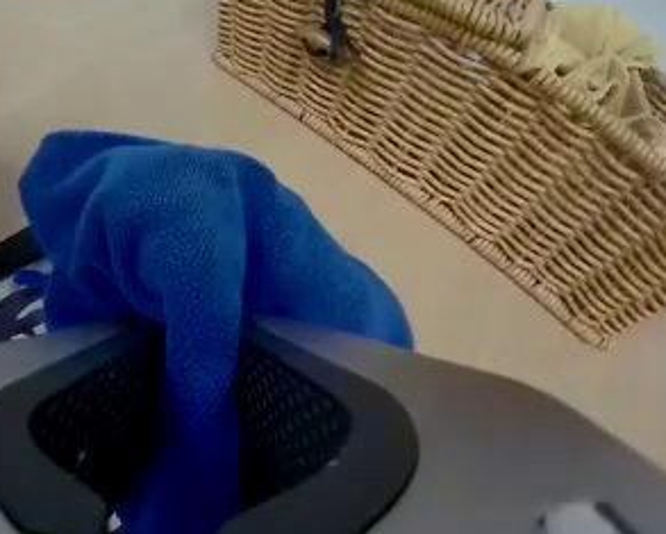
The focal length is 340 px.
1. I need the actual distance from the spot at column 282, row 132 to the blue cloth near column 185, row 237, not the on-screen one. No need to be exact. Use a full sentence.
The spot at column 282, row 132 and the blue cloth near column 185, row 237 are 117 mm apart.
2. Quick one: depth of the blue cloth near column 185, row 237? No need to be exact. Use a full sentence.
The range from the camera to the blue cloth near column 185, row 237 is 91 mm.
3. What depth does the camera see the spot at column 298, row 187 at? No need to be exact. Use a full sentence.
The distance from the camera to the spot at column 298, row 187 is 172 mm.
4. is the spot at column 487, row 239 closer than 100 mm to the camera
Write 1 for yes and 0 for no.
0
5. What's farther from the viewpoint: the spot at column 130, row 167 or the spot at column 282, row 132? Use a full sentence.
Between the spot at column 130, row 167 and the spot at column 282, row 132, the one lying at greater depth is the spot at column 282, row 132.
6. Estimate how far the spot at column 130, row 167 lies from the spot at column 287, row 46 in the physical scene. No need to be exact. Use a full sentence.
The spot at column 287, row 46 and the spot at column 130, row 167 are 119 mm apart.
7. Which is nearer to the camera, would you say: the spot at column 132, row 244 or the spot at column 287, row 46? Use a full sentence.
The spot at column 132, row 244 and the spot at column 287, row 46 differ in depth, and the closer of them is the spot at column 132, row 244.
